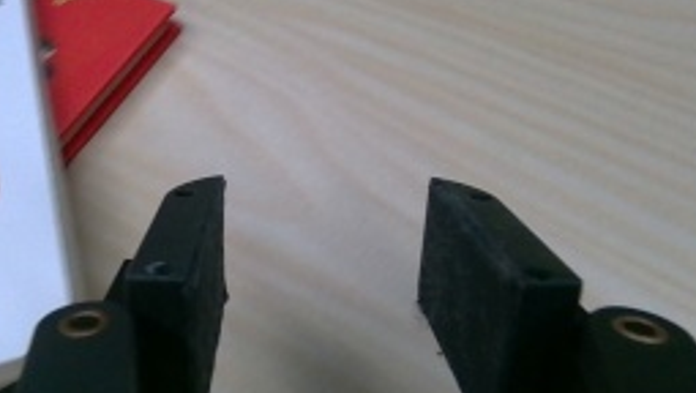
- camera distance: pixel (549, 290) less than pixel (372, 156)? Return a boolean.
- true
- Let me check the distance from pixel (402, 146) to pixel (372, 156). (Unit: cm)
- Somewhere around 0.9cm.
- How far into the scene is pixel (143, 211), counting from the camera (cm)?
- About 14.6cm from the camera.
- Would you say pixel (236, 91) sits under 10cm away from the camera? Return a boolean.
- false
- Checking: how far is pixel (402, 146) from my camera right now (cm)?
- Pixel (402, 146) sits about 16.2cm away.
